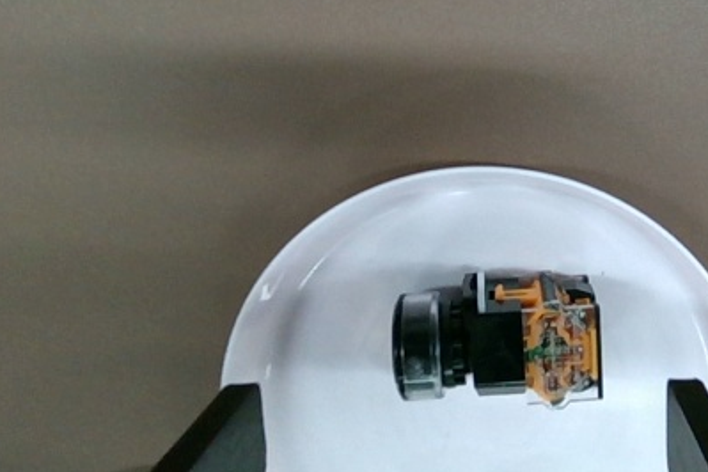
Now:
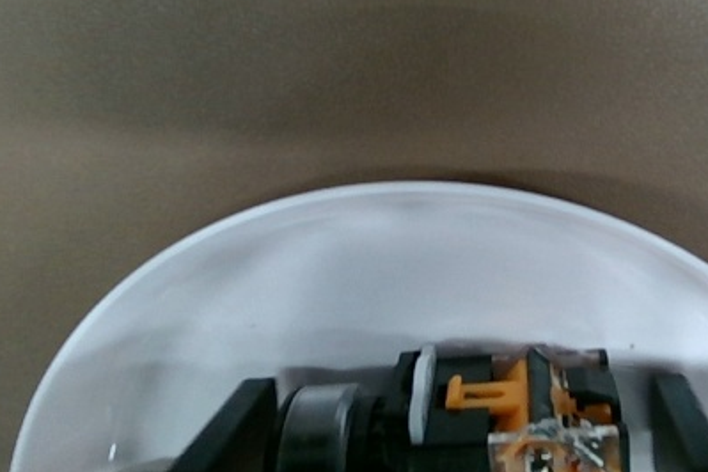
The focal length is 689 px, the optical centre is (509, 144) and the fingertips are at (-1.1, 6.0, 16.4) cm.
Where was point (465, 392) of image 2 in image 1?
[505, 292]
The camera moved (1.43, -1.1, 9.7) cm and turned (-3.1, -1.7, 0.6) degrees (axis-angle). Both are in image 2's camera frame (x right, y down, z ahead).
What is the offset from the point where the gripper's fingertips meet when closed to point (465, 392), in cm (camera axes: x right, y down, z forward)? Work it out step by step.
Match in image 1: (505, 292)
Lens distortion: small
Corrected for the turn = (505, 292) rotated by (3.1, 1.7, -0.6) degrees = (527, 253)
Parallax in y = 253 - 392 = -139 px
Pixels from centre = 253 - 144 = 109 px
Depth = (focal length * move down - pixels from centre * move ahead) / parallax = (689 * (-1.1) - 109 * 9.7) / (-139) = (-757.9 - 1057.3) / (-139) = -1815.2 / (-139) = 13.1 cm
Right of the camera = (x - centre x) * depth / focal length = (465 - 509) * 13.1 / 689 = -0.8 cm
Down from the camera = (y - centre y) * depth / focal length = (392 - 144) * 13.1 / 689 = 4.7 cm
From the fingertips = (right, down, depth) - fingertips = (-0.8, 4.7, 13.1) - (-1.1, 6.0, 16.4) = (0.3, -1.3, -3.3) cm
Between the fingers? maybe
